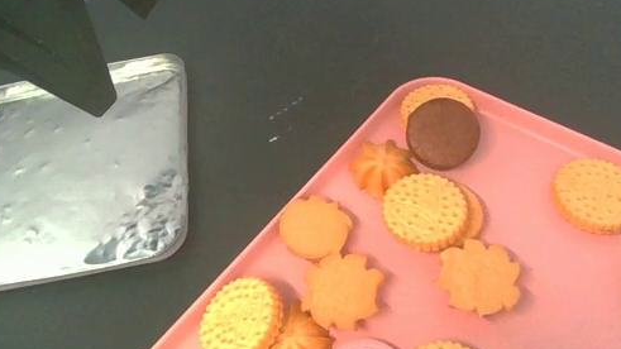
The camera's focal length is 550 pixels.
Suppose a bug flipped the camera feed horizontally. Would the orange cookie @ x=343, y=283 then show up to the right or left of the dark brown cookie @ x=444, y=123? Right
If this photo were rotated a quarter turn clockwise, would the dark brown cookie @ x=444, y=123 end up above or below the orange cookie @ x=343, y=283? Below
Which of the orange cookie @ x=343, y=283 or the dark brown cookie @ x=444, y=123 has the larger y coordinate if y increases upward in the image? The dark brown cookie
